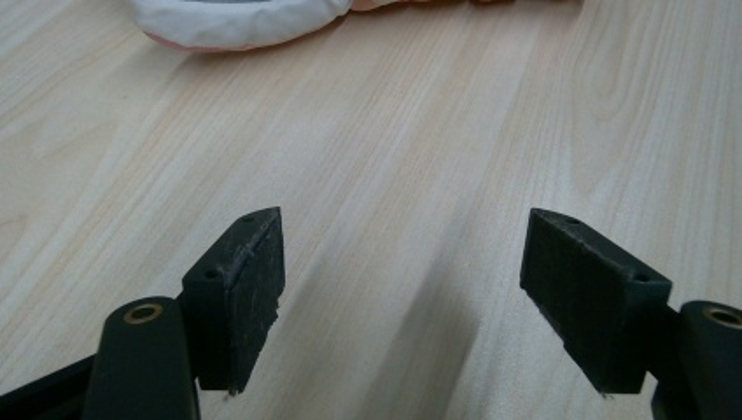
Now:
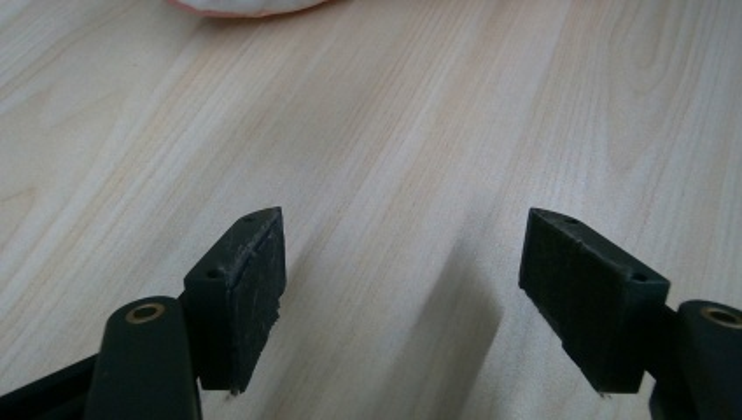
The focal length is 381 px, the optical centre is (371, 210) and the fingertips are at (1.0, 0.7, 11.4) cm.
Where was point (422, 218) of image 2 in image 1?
[396, 241]
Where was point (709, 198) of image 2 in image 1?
[666, 218]
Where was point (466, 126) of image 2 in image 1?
[438, 153]
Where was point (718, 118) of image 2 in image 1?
[673, 143]
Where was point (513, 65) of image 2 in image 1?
[483, 95]
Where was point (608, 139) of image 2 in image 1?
[572, 163]
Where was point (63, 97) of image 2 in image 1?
[56, 128]
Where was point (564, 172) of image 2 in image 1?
[531, 195]
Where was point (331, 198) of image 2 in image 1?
[310, 223]
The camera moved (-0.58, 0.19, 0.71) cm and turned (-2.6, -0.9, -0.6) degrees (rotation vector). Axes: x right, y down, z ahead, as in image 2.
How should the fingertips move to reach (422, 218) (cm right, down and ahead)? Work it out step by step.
Same point in image 1: (396, 241)
Lens distortion: small
With the camera's turn undone = (396, 241) rotated by (2.6, 0.9, 0.6) degrees = (402, 224)
Parallax in x = 402 - 422 = -20 px
Pixels from centre = 402 - 371 = 31 px
Depth = (focal length × move right - pixels from centre × move ahead) / parallax = (381 × (-0.58) - 31 × 0.71) / (-20) = (-220.98 - 22.01) / (-20) = -242.99 / (-20) = 12.1 cm
Right of the camera = (x - centre x) × depth / focal length = (422 - 371) × 12.1 / 381 = 1.6 cm
Down from the camera = (y - centre y) × depth / focal length = (218 - 210) × 12.1 / 381 = 0.3 cm
Offset = (right, down, depth) - fingertips = (1.6, 0.3, 12.1) - (1.0, 0.7, 11.4) = (0.6, -0.4, 0.7) cm
Is that point where the fingertips would close? maybe
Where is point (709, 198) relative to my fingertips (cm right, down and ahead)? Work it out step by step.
Same point in image 1: (666, 218)
Lens distortion: small
With the camera's turn undone = (666, 218) rotated by (2.6, 0.9, 0.6) degrees = (676, 204)
Parallax in x = 676 - 709 = -33 px
Pixels from centre = 676 - 371 = 305 px
Depth = (focal length × move right - pixels from centre × move ahead) / parallax = (381 × (-0.58) - 305 × 0.71) / (-33) = (-220.98 - 216.55) / (-33) = -437.53 / (-33) = 13.3 cm
Right of the camera = (x - centre x) × depth / focal length = (709 - 371) × 13.3 / 381 = 11.8 cm
Down from the camera = (y - centre y) × depth / focal length = (198 - 210) × 13.3 / 381 = -0.4 cm
Offset = (right, down, depth) - fingertips = (11.8, -0.4, 13.3) - (1.0, 0.7, 11.4) = (10.8, -1.1, 1.9) cm
Is that point where the fingertips would close? no
